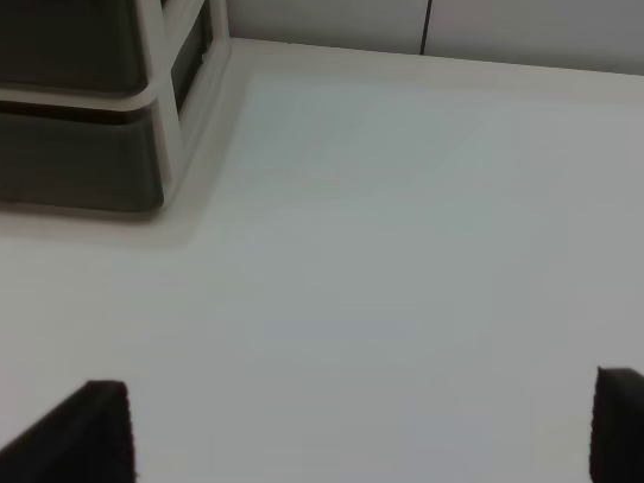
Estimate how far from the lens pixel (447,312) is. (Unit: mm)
Around 471 millimetres.
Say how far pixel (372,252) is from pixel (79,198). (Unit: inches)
Around 8.2 inches.
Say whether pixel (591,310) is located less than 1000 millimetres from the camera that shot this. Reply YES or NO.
YES.
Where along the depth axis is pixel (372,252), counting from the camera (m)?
Around 0.504 metres.
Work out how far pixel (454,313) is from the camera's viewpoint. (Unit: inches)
Around 18.5 inches.
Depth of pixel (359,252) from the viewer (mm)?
Around 503 millimetres.
